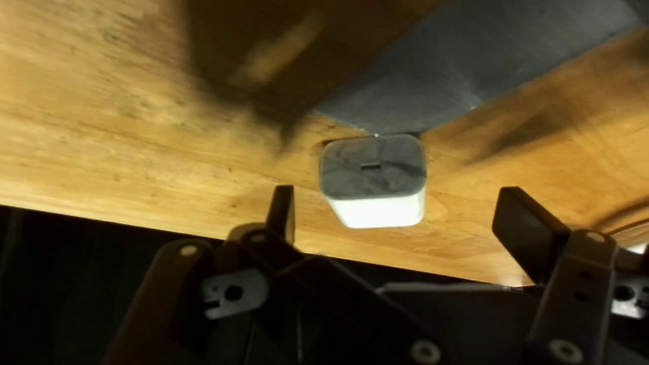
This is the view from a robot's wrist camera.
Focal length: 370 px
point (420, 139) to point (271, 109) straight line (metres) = 0.063
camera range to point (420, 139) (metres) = 0.156
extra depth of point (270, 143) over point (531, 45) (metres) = 0.056
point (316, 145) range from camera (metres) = 0.164
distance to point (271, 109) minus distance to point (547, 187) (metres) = -0.066
